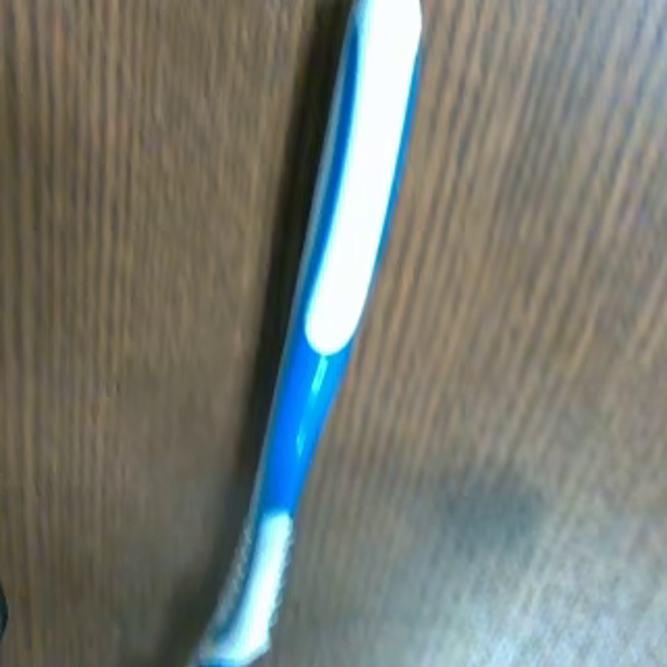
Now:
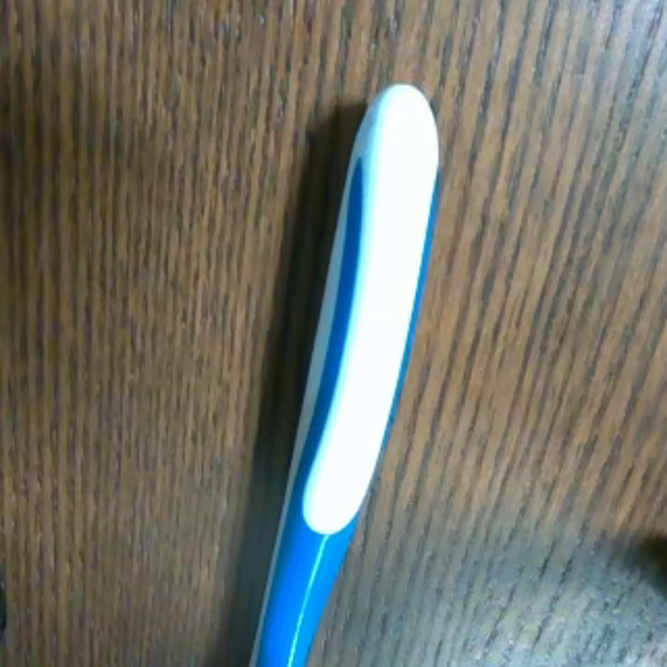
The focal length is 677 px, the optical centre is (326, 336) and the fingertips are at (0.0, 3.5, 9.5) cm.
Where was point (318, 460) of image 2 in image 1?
[320, 277]
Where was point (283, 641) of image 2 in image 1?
[285, 454]
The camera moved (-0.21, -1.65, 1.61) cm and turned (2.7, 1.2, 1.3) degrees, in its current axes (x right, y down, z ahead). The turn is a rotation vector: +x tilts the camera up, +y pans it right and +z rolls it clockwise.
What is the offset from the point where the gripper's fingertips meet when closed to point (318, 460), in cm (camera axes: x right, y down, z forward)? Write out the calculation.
Match in image 1: (320, 277)
Lens distortion: small
Corrected for the turn = (320, 277) rotated by (-2.7, -1.2, -1.3) degrees = (305, 309)
Disparity in y = 309 - 460 = -151 px
Pixels from centre = 309 - 336 = -27 px
Depth = (focal length · move down - pixels from centre · move ahead) / disparity = (677 · (-1.65) - (-27) · 1.61) / (-151) = (-1117.05 - (-43.47)) / (-151) = -1073.58 / (-151) = 7.1 cm
Right of the camera = (x - centre x) · depth / focal length = (318 - 326) · 7.1 / 677 = -0.1 cm
Down from the camera = (y - centre y) · depth / focal length = (460 - 336) · 7.1 / 677 = 1.3 cm
Offset = (right, down, depth) - fingertips = (-0.1, 1.3, 7.1) - (0.0, 3.5, 9.5) = (-0.1, -2.2, -2.4) cm
If I closed now, would that point be between the fingertips? no
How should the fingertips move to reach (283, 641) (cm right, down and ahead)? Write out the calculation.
Match in image 1: (285, 454)
Lens distortion: small
Corrected for the turn = (285, 454) rotated by (-2.7, -1.2, -1.3) degrees = (273, 488)
Disparity in y = 488 - 641 = -153 px
Pixels from centre = 488 - 336 = 152 px
Depth = (focal length · move down - pixels from centre · move ahead) / disparity = (677 · (-1.65) - 152 · 1.61) / (-153) = (-1117.05 - 244.72) / (-153) = -1361.77 / (-153) = 8.9 cm
Right of the camera = (x - centre x) · depth / focal length = (283 - 326) · 8.9 / 677 = -0.6 cm
Down from the camera = (y - centre y) · depth / focal length = (641 - 336) · 8.9 / 677 = 4.0 cm
Offset = (right, down, depth) - fingertips = (-0.6, 4.0, 8.9) - (0.0, 3.5, 9.5) = (-0.6, 0.5, -0.6) cm
If I closed now, would that point be between the fingertips? yes
